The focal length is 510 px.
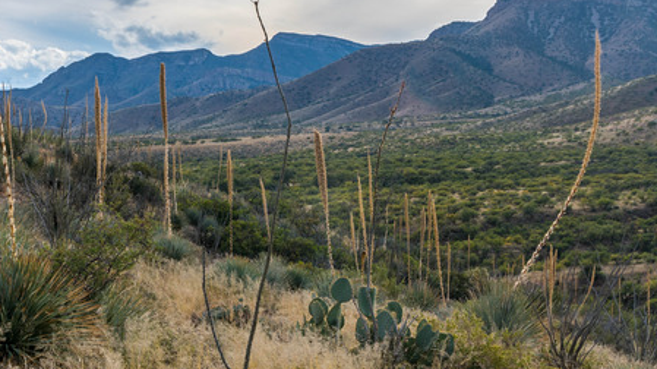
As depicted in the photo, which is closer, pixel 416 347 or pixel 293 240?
pixel 416 347

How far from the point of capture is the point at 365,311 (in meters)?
5.43

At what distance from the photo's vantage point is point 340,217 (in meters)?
21.9

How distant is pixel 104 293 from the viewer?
5.04m

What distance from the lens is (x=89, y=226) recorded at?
5.82 meters

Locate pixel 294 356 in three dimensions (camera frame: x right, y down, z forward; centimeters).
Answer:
(-31, 151, 463)

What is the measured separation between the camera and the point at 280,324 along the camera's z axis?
21.5 ft

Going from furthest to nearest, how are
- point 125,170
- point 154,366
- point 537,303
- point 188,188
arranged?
point 188,188, point 125,170, point 537,303, point 154,366

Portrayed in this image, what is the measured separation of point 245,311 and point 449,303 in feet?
17.2

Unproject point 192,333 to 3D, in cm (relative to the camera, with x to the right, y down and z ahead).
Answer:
(-135, 146, 510)

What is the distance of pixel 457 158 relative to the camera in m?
44.3

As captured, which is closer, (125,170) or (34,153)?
(125,170)

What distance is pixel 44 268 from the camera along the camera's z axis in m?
4.19

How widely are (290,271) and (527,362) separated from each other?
5420 mm

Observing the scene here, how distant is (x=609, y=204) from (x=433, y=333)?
25363 millimetres

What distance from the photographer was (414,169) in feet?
125

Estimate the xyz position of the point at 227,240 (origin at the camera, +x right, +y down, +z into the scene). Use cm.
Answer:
(-253, 138, 1271)

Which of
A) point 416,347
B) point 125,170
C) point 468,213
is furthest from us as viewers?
point 468,213

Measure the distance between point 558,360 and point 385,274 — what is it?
515 centimetres

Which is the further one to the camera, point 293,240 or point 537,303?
point 293,240

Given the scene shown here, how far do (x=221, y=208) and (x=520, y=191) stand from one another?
21.7 m

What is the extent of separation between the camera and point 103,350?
3.99m

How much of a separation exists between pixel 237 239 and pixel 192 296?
229 inches
